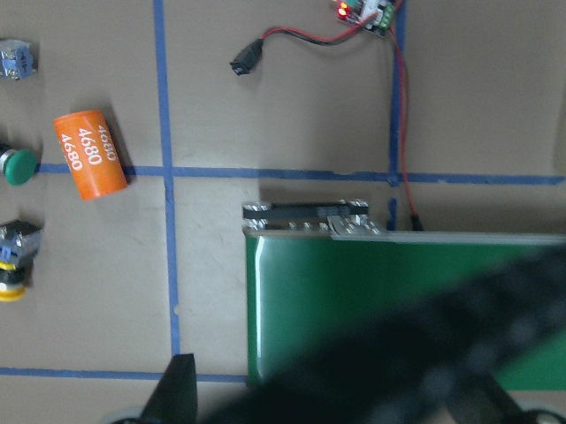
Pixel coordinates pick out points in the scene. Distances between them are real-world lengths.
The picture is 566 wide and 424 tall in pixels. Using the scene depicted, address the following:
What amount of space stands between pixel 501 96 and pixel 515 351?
1.020ft

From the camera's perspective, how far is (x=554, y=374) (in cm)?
39.9

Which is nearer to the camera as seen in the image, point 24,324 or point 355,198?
point 355,198

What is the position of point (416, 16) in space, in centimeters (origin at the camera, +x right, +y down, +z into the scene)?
(12.9, -19.6, 40.5)

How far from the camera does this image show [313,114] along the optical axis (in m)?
0.423

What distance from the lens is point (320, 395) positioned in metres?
0.159

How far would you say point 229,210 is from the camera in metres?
0.443

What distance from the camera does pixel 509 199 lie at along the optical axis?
0.441 meters

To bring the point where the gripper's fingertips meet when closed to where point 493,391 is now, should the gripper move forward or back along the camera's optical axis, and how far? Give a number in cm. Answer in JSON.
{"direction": "back", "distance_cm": 4.6}

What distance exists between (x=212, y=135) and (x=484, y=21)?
295 millimetres

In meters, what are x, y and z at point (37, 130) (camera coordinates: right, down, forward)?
(-0.259, -0.087, 0.428)

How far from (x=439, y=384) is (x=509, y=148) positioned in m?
0.345

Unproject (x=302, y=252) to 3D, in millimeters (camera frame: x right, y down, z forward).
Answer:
(15, 35, 377)

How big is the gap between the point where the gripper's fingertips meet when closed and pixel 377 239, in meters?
0.229

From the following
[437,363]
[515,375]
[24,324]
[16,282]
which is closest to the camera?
[437,363]

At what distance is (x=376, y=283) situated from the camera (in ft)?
1.255

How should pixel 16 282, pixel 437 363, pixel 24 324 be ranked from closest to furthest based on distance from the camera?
pixel 437 363
pixel 16 282
pixel 24 324

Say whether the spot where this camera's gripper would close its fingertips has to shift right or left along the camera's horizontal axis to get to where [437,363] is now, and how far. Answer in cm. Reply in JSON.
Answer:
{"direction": "right", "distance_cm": 5.2}

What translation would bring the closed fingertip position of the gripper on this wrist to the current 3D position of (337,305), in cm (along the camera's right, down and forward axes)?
(3.7, 2.9, 22.6)

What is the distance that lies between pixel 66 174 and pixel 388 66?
0.355m

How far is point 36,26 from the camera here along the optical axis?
1.335ft

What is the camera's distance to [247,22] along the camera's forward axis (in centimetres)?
40.5

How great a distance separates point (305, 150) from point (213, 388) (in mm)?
297

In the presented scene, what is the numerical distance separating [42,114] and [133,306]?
228 millimetres

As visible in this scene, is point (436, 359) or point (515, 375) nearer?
point (436, 359)

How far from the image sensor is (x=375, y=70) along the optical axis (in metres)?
0.415
